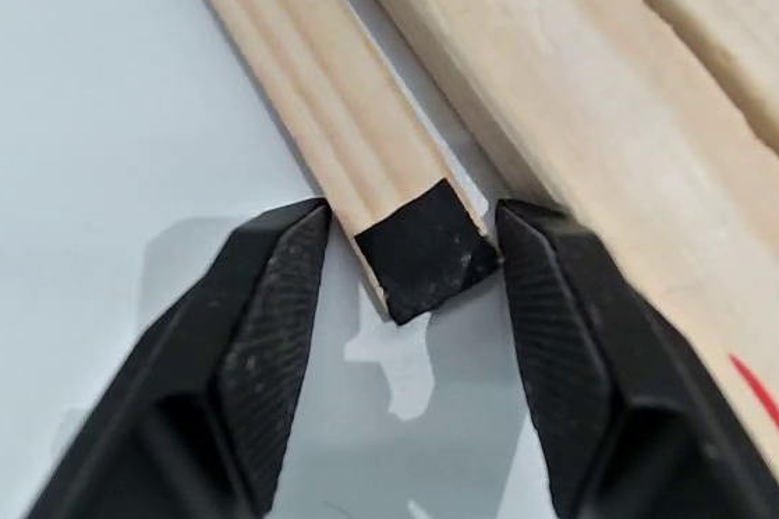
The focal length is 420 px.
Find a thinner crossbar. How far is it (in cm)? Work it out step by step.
Position in the image: (305, 63)
Endpoints: (265, 91), (366, 33)
Apparent size = sqrt((366 - 265)**2 + (91 - 33)**2) = 116 px
Actual size ~ 2.9 cm
Distance = focal length * actual size / apparent size = 420 * 2.9 / 116 = 10.5 cm
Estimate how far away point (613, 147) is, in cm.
9.1
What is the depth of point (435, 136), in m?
0.111
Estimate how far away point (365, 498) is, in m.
0.089
